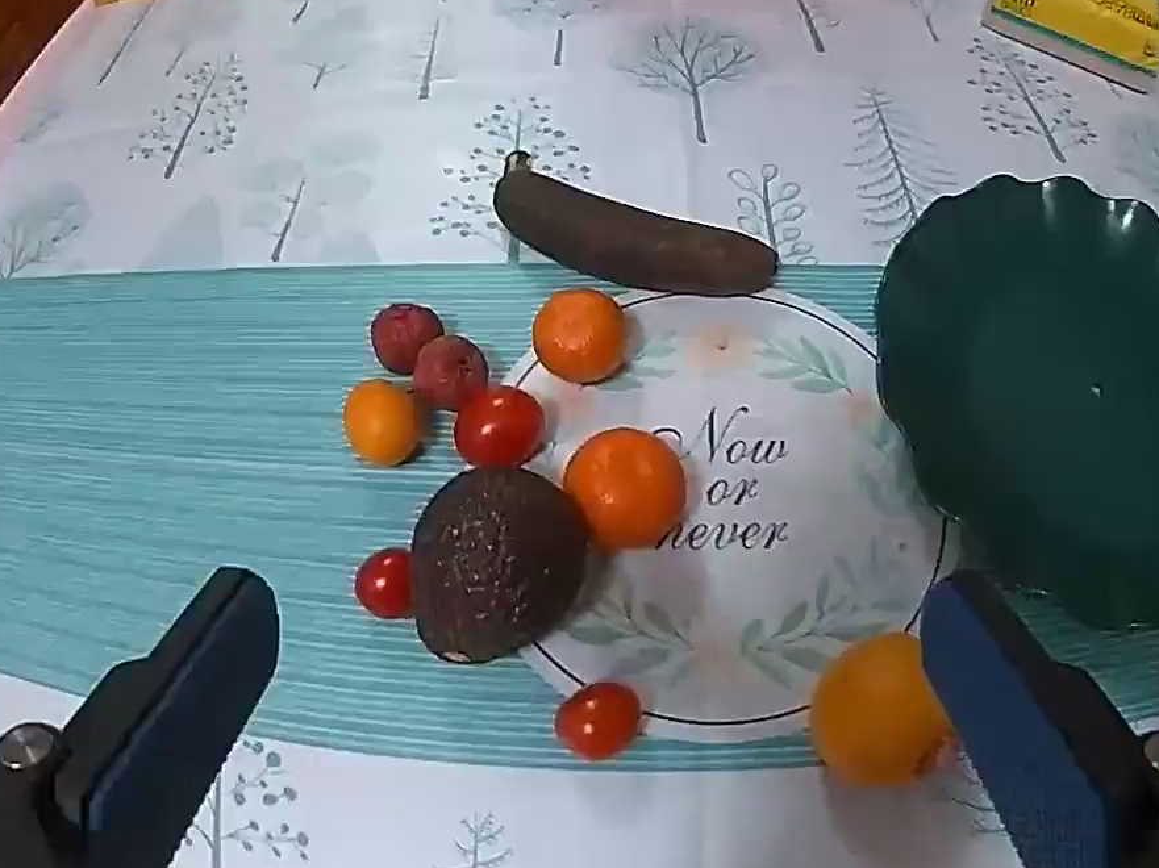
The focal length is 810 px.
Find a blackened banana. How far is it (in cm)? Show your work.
Pixel: (583, 230)
Edge pixels: (493, 191), (760, 289)
Size in pixels = √((760 - 493)² + (289 - 191)²) = 284 px
Real size ≈ 13.3 cm
Depth = focal length × real size / size in pixels = 810 × 13.3 / 284 = 37.9 cm
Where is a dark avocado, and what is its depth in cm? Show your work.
Pixel: (496, 539)
Edge pixels: (499, 467), (499, 658)
Size in pixels = 658 - 467 = 191 px
Real size ≈ 6.4 cm
Depth = focal length × real size / size in pixels = 810 × 6.4 / 191 = 27.1 cm
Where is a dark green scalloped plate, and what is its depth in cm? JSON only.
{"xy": [1095, 403], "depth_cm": 31.8}
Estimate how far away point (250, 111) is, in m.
0.47
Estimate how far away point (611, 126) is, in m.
0.44
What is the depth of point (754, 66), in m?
0.47
